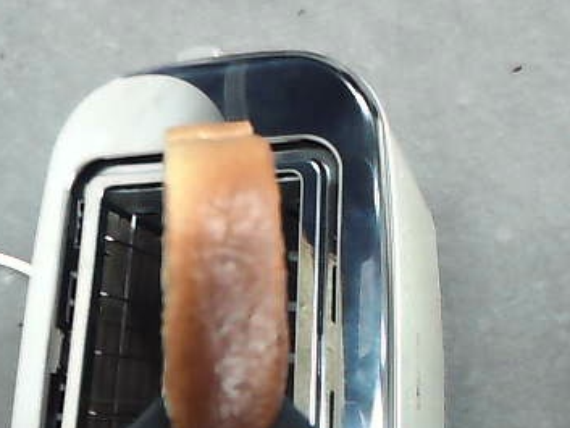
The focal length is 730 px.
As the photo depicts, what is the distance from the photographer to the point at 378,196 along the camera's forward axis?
10.71 inches

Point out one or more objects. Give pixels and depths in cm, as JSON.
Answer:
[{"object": "cream toaster", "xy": [357, 180], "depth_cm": 27.5}]

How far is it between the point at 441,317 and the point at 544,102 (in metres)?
0.139

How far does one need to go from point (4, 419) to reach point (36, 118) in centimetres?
22.9

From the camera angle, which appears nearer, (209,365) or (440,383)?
(209,365)

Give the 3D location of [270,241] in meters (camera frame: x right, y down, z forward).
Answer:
(-0.002, 0.004, 0.101)

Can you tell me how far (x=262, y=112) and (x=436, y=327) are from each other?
0.168 metres

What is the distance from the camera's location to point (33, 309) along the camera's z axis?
303 mm

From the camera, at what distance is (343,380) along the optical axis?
10.04 inches

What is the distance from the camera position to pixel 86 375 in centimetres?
29.6

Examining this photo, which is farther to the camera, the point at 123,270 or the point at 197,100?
the point at 123,270

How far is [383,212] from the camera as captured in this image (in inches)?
10.65

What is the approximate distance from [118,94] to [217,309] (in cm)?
24.3

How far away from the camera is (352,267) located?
0.265m

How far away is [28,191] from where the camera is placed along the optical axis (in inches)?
21.54

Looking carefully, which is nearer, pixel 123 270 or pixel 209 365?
pixel 209 365

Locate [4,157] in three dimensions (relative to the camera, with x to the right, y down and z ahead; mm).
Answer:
(-220, -45, 562)

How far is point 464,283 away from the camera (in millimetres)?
433
